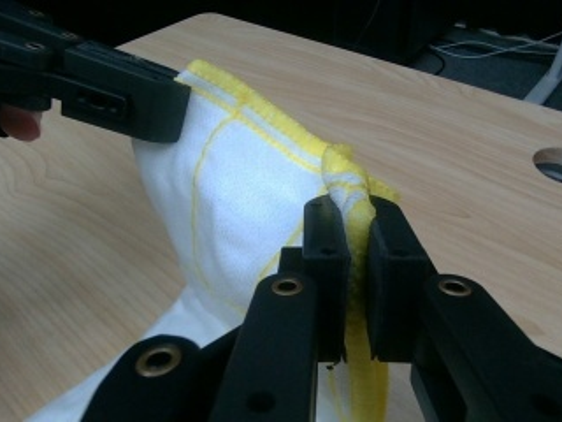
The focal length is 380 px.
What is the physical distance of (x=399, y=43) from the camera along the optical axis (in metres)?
1.52

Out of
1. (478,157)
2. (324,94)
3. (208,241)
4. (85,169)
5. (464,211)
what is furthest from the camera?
(324,94)

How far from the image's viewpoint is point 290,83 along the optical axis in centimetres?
43.3

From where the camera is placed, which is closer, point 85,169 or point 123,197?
point 123,197

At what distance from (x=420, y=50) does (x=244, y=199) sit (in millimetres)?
2003

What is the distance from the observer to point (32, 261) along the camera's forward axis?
28.1 centimetres

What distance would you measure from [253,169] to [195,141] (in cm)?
2.7

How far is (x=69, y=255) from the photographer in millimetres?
281

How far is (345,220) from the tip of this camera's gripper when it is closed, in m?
0.02

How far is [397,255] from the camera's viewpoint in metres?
0.07

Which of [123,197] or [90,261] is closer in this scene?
[90,261]

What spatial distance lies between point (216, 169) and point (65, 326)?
185mm

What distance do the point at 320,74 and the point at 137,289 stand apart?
31.3cm

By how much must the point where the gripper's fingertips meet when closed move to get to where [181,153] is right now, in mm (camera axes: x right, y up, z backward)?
(-50, 25, -18)

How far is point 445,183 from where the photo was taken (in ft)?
0.97

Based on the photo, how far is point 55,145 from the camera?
1.257 feet

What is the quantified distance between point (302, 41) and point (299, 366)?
1.717 feet

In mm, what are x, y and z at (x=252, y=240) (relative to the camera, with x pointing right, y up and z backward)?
(-7, -8, -103)

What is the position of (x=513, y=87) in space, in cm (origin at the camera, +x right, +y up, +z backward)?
(98.7, 52.6, -153.8)

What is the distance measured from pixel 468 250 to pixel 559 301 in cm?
6.0

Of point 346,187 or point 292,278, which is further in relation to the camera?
point 346,187

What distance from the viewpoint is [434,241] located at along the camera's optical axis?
25.7 cm

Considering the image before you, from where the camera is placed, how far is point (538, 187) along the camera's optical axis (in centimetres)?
28.4

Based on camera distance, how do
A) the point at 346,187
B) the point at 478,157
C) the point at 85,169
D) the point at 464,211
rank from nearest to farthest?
the point at 346,187 → the point at 464,211 → the point at 478,157 → the point at 85,169

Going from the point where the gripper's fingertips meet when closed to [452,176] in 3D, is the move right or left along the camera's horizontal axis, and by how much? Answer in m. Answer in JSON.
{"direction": "right", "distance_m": 0.123}

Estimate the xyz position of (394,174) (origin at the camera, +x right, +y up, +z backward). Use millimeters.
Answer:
(94, 30, -309)

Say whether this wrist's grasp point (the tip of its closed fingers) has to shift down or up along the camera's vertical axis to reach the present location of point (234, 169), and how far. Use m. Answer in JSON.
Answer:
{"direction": "up", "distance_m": 0.019}
